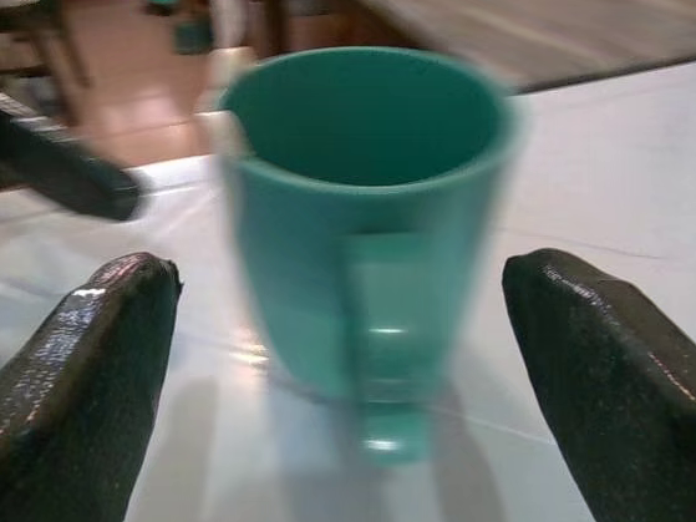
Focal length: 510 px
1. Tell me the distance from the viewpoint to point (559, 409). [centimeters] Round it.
8
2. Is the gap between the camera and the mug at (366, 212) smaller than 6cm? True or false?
False.
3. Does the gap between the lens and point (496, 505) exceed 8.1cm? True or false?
True.
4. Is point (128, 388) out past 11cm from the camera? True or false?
False.
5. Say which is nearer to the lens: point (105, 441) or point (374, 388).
point (105, 441)
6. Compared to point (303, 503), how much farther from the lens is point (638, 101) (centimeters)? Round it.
19
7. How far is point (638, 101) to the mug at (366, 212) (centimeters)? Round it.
32
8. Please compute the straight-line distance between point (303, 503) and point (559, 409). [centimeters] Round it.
9
